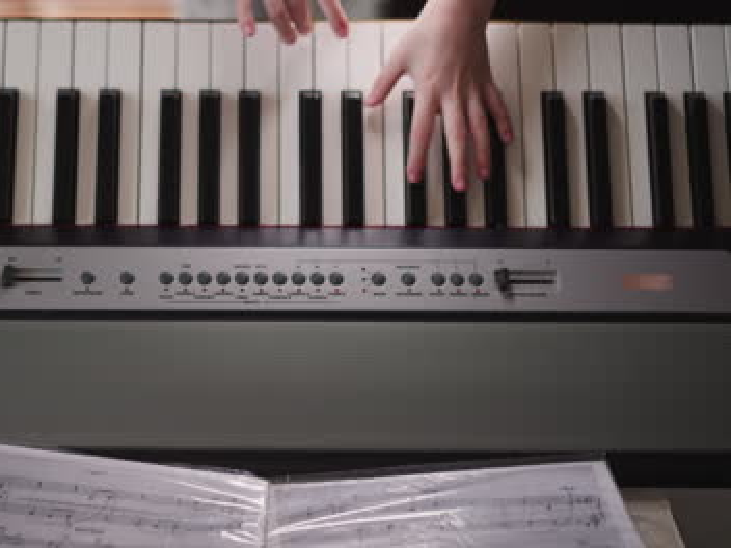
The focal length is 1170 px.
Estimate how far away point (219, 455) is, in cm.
77.7
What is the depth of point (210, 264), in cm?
80.0
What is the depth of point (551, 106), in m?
0.815
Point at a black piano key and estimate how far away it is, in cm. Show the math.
Pixel: (599, 160)
Endpoints: (594, 92), (601, 229)
Apparent span = sqrt((601 - 594)^2 + (229 - 92)^2) = 137 px
Actual span ≈ 9.5 cm
Distance = focal length * actual span / apparent span = 1170 * 9.5 / 137 = 81.1 cm
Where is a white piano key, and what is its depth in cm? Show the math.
Pixel: (48, 111)
Endpoints: (40, 223), (59, 21)
Apparent span = sqrt((59 - 40)^2 + (223 - 21)^2) = 203 px
Actual span ≈ 14.2 cm
Distance = focal length * actual span / apparent span = 1170 * 14.2 / 203 = 81.8 cm
